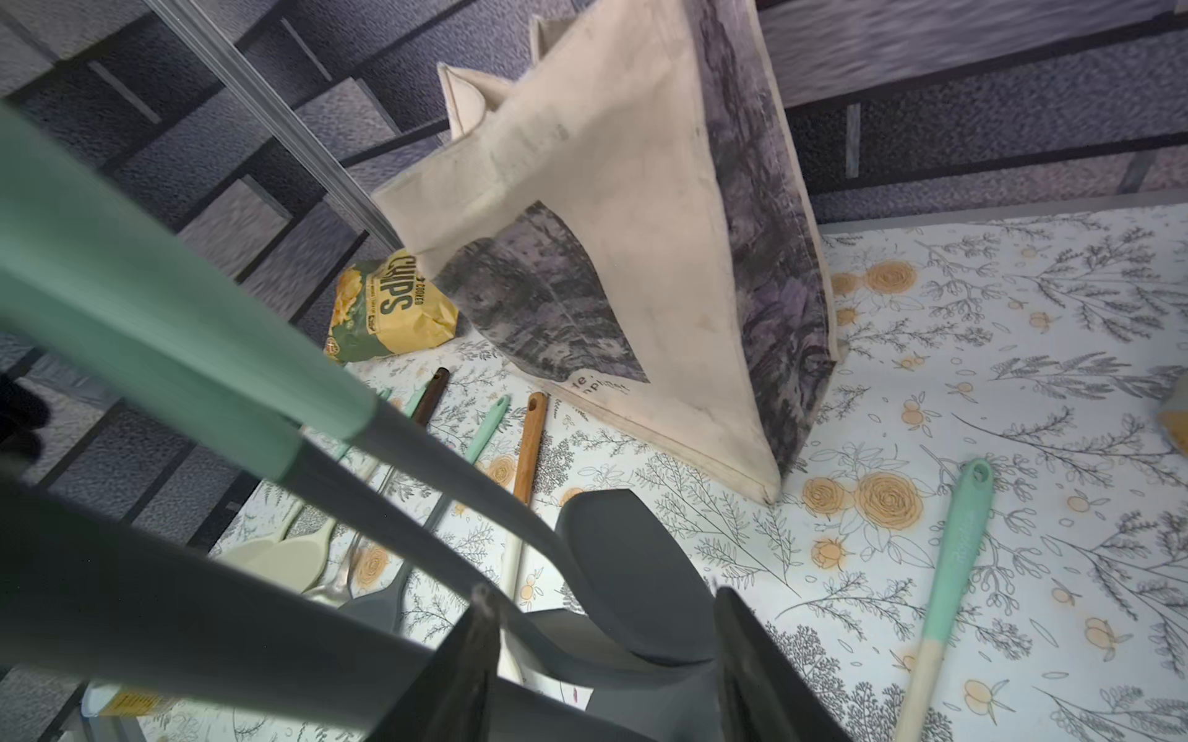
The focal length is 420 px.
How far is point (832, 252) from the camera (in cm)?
43.6
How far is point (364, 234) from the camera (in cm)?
81.9
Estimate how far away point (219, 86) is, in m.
0.62
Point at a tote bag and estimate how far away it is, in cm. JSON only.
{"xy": [608, 222], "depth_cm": 23.8}
